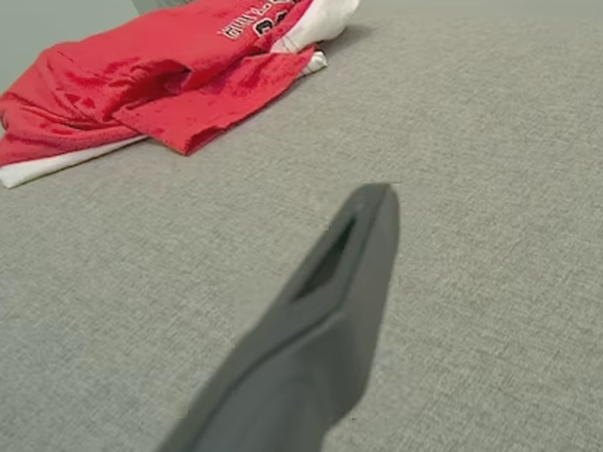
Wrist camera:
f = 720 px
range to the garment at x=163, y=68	47 cm
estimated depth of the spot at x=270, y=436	7 cm
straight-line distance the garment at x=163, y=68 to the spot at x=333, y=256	40 cm
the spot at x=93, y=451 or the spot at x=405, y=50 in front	the spot at x=93, y=451
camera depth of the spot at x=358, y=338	9 cm
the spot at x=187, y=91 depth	46 cm
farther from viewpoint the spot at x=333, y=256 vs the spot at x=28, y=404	the spot at x=28, y=404
